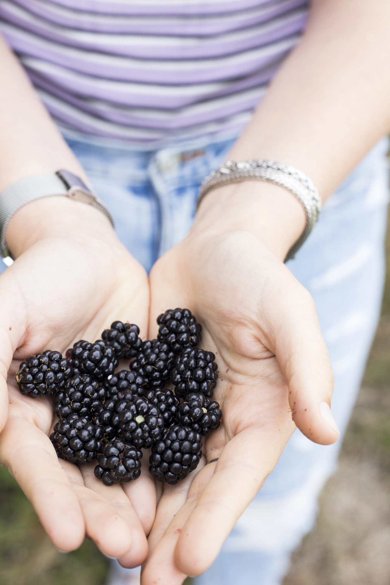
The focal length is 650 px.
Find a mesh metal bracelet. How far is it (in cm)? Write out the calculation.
Location: (274, 177)
Opposite edges: (219, 166), (320, 207)
Size in the image = √((320 − 219)² + (207 − 166)²) = 109 px
Physical size ≈ 6.0 cm
Distance = focal length × physical size / size in the image = 650 × 6.0 / 109 = 35.8 cm
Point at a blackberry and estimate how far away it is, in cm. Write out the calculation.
Location: (175, 454)
Opposite edges: (157, 479), (192, 430)
Size in the image = √((192 − 157)² + (479 − 430)²) = 60 px
Physical size ≈ 2.8 cm
Distance = focal length × physical size / size in the image = 650 × 2.8 / 60 = 30.3 cm
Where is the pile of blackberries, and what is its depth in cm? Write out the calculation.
Location: (130, 398)
Opposite edges: (23, 393), (211, 395)
Size in the image = √((211 − 23)² + (395 − 393)²) = 188 px
Physical size ≈ 9.3 cm
Distance = focal length × physical size / size in the image = 650 × 9.3 / 188 = 32.2 cm
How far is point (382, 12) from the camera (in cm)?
35.4
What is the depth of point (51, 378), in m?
0.314
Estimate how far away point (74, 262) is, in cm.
33.7
